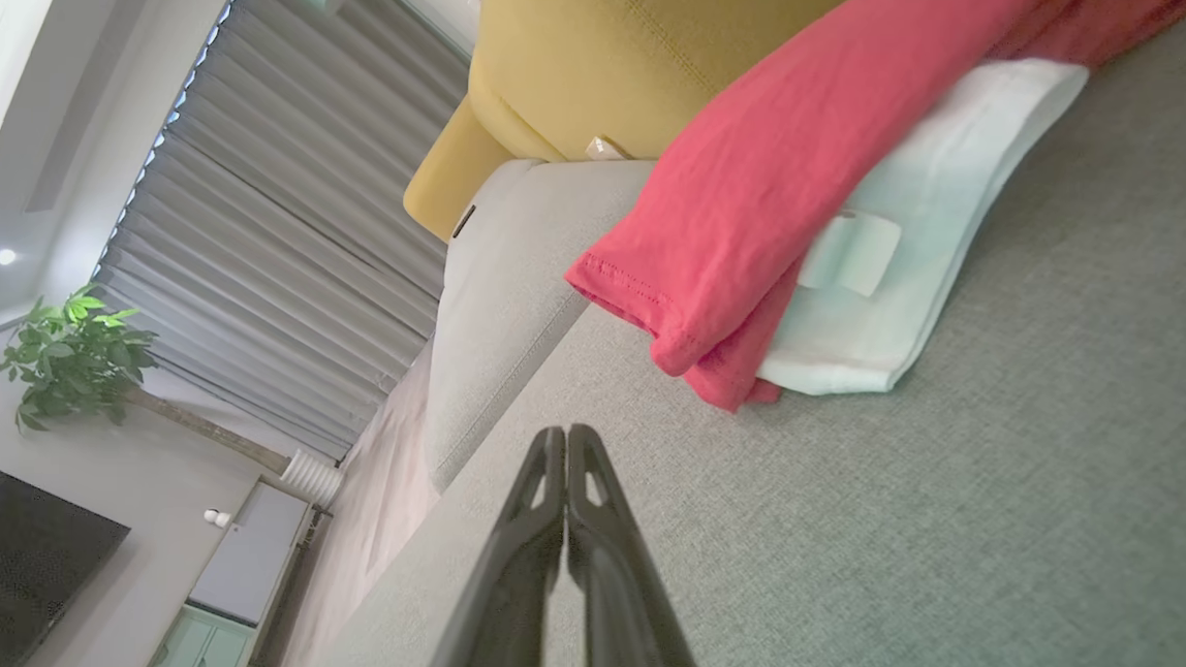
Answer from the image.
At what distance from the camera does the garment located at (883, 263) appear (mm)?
It's roughly 168 millimetres from the lens.
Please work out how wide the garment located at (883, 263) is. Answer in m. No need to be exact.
Roughly 0.04 metres.
